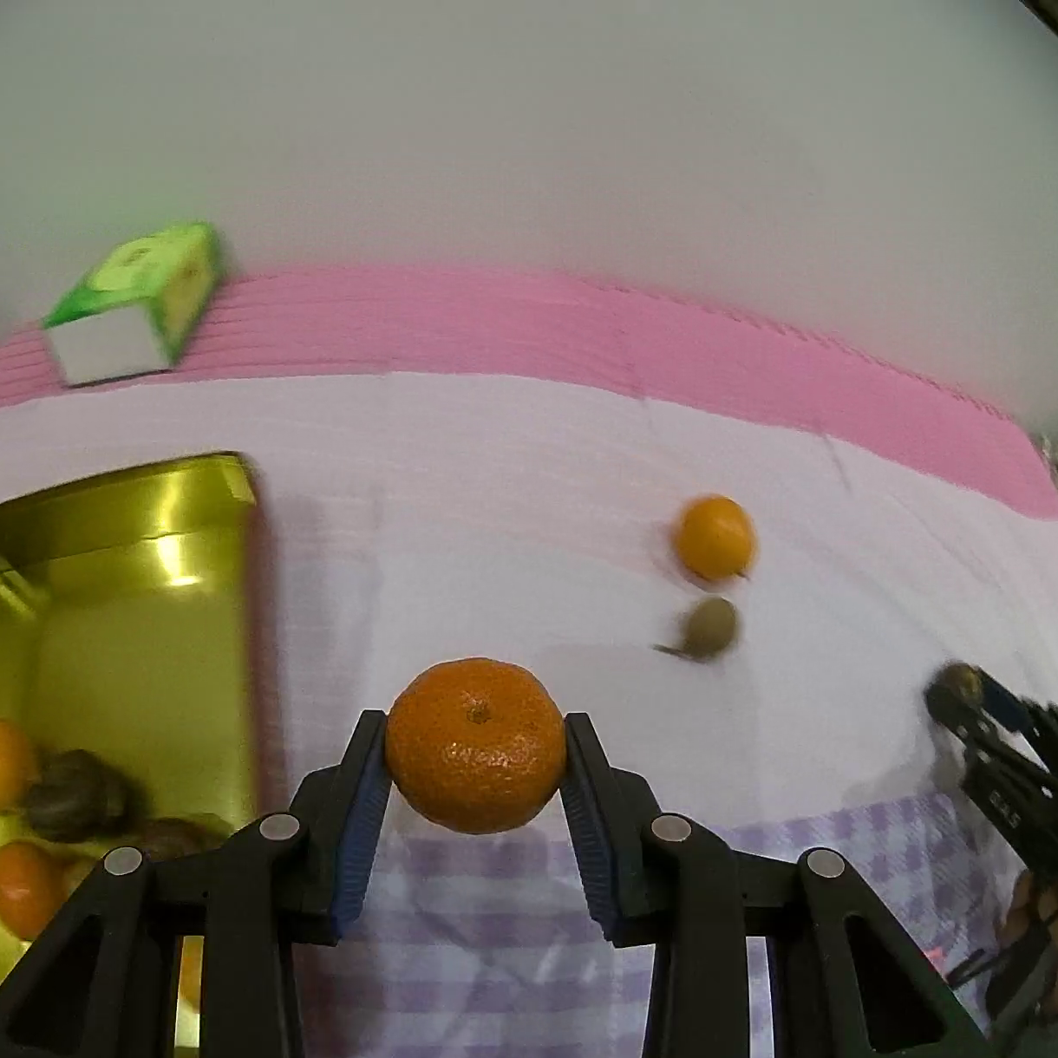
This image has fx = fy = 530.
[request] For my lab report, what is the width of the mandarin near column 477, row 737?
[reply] Close to 3.6 cm.
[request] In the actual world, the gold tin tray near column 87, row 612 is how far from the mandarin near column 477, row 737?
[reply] Approximately 20.6 cm.
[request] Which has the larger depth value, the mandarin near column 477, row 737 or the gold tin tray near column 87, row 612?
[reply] I'd go with the gold tin tray.
